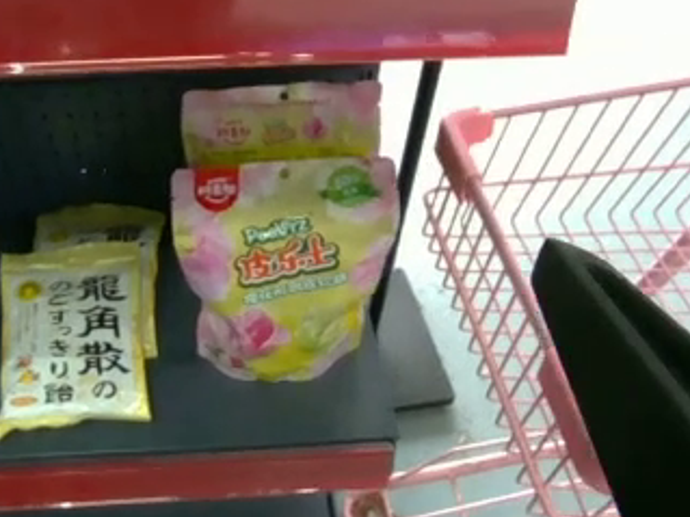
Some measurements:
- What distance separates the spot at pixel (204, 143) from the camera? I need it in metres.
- 0.586 metres
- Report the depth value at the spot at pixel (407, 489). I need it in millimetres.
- 1105 millimetres
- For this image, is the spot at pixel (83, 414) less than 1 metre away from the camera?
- Yes
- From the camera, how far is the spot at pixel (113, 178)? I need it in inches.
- 27.5 inches
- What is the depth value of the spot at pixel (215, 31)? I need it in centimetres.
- 27.1 centimetres
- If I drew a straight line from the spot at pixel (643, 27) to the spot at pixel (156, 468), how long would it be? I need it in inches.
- 86.3 inches
